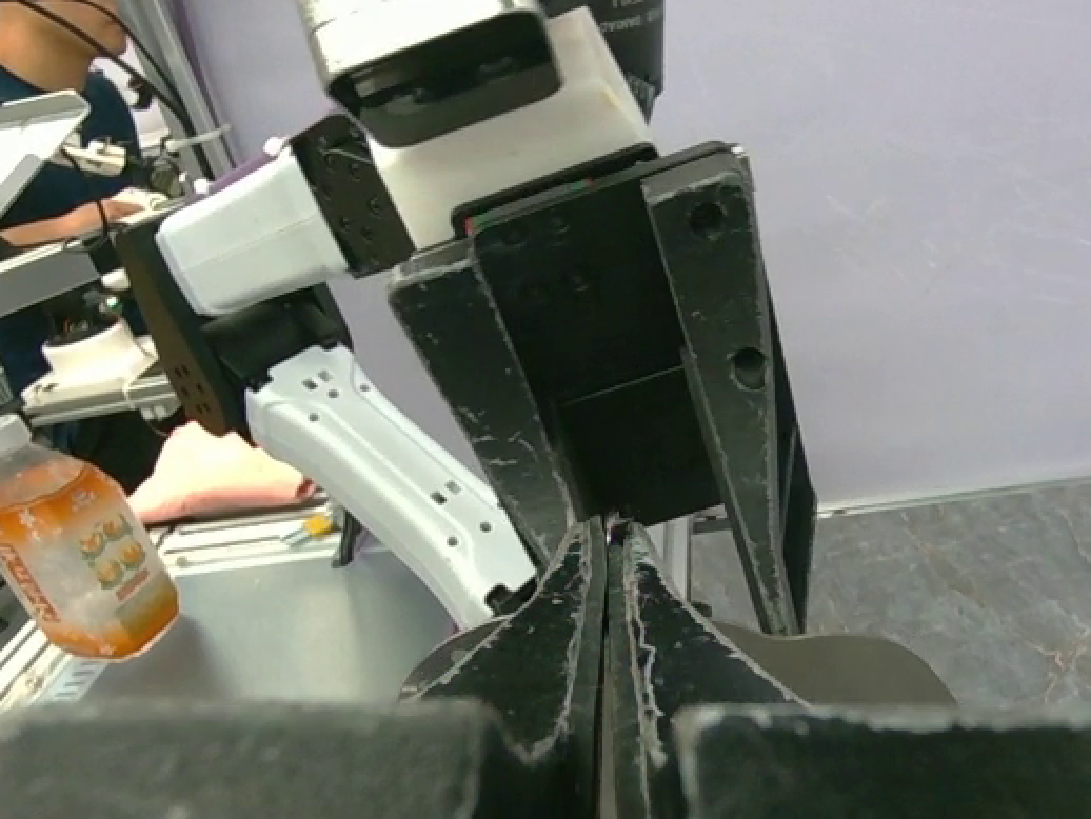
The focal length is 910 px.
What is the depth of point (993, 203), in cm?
64.7
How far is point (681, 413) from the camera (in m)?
0.217
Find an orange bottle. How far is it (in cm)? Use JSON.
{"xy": [62, 535], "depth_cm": 65.1}
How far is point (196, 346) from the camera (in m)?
0.478
